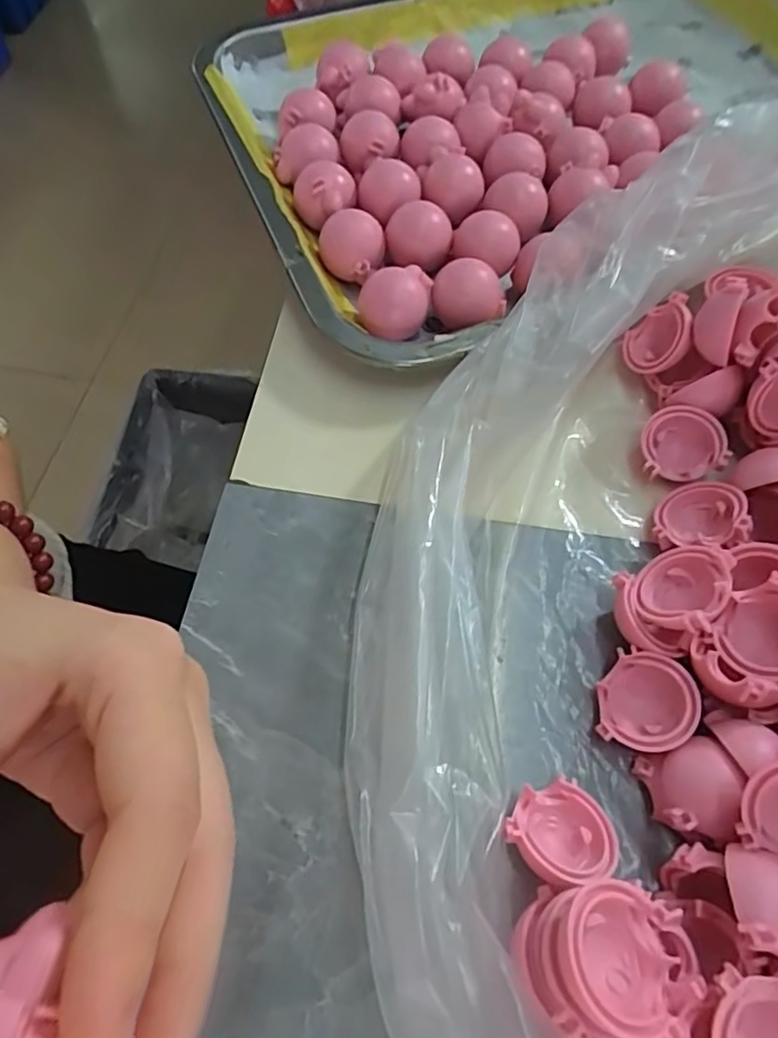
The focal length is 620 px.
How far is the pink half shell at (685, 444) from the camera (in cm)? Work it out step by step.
Edges: (640, 451), (730, 451)
True span ≈ 3.5 cm
Span in pixels = 730 - 640 = 90 px
Depth = focal length · true span / span in pixels = 620 · 3.5 / 90 = 24.1 cm
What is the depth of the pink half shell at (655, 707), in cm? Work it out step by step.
Edges: (596, 700), (701, 700)
True span ≈ 3.3 cm
Span in pixels = 701 - 596 = 105 px
Depth = focal length · true span / span in pixels = 620 · 3.3 / 105 = 19.5 cm
